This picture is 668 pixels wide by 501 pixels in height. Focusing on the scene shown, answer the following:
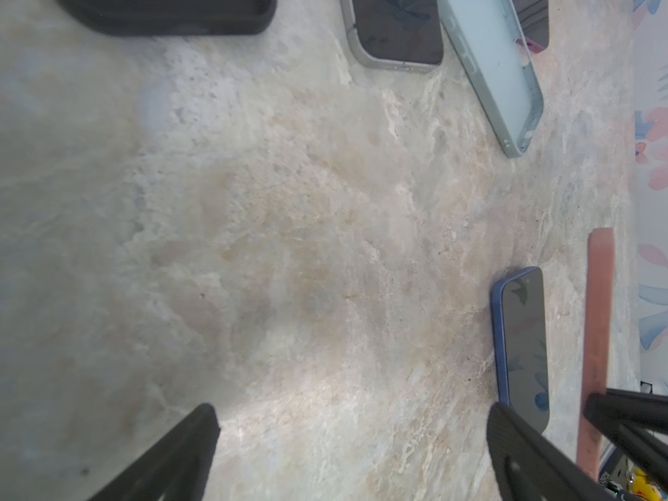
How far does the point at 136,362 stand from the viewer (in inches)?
4.02

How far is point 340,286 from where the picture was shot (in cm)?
14.5

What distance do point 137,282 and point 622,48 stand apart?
67.2 cm

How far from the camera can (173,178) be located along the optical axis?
0.359ft

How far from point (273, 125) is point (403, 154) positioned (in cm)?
8.0

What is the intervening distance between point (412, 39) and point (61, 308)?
200 millimetres

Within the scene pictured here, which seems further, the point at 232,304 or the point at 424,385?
the point at 424,385

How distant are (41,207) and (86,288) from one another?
26 mm

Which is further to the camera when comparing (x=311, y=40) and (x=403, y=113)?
(x=403, y=113)

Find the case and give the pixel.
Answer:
(598, 324)

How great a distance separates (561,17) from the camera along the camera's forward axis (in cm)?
29.4

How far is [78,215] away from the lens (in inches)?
3.79

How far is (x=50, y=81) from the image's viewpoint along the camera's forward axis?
9.4 cm

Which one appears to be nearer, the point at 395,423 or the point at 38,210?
the point at 38,210

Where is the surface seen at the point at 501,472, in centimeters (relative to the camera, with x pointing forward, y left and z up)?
(8.0, -5.1, -6.3)

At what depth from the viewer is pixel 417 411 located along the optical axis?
0.562 ft

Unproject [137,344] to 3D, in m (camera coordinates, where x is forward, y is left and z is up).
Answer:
(0.103, 0.068, -0.031)

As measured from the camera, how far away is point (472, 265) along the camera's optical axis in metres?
0.20
